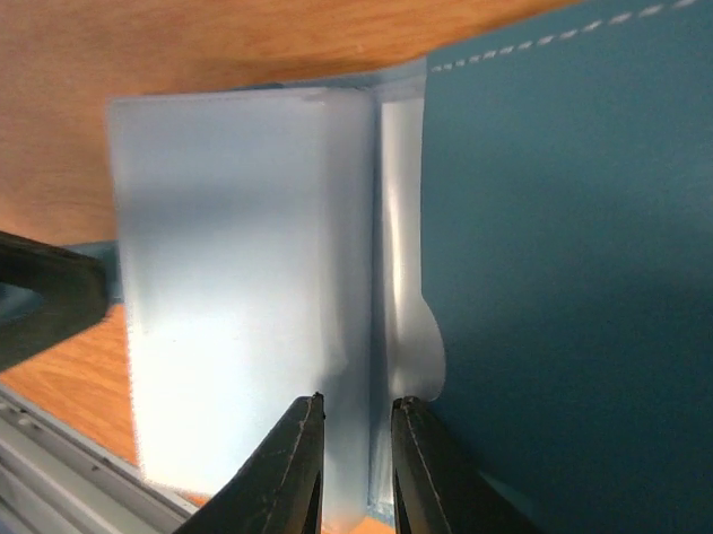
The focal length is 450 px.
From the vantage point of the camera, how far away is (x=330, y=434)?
9.6cm

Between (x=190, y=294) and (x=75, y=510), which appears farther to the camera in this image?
(x=75, y=510)

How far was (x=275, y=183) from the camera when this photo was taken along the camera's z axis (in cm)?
8.8

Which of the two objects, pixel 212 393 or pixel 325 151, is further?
pixel 212 393

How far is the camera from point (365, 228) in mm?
89

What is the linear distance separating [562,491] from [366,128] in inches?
2.97

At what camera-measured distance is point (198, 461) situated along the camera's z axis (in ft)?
0.362

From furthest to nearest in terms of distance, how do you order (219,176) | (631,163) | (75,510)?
(75,510) > (219,176) > (631,163)

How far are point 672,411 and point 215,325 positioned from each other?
0.288ft

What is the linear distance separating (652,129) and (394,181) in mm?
42

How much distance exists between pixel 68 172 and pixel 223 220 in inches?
4.04

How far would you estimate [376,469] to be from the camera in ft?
0.336

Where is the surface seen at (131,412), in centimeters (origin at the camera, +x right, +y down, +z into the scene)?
(-8.4, 5.5, 16.6)

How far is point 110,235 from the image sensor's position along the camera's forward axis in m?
0.151

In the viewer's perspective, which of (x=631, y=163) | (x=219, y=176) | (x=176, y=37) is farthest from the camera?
(x=176, y=37)

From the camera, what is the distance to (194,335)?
0.104 meters

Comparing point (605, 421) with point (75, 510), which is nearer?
point (605, 421)

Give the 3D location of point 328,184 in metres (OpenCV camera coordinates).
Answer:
(-0.005, -0.016, 0.085)

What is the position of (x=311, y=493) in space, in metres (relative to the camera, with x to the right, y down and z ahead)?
(-0.008, 0.041, 0.081)

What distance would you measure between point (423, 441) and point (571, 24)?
0.070 metres

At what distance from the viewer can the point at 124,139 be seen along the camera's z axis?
9.8 cm

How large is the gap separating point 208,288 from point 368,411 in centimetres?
4.5

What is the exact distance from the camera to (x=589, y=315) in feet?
0.237
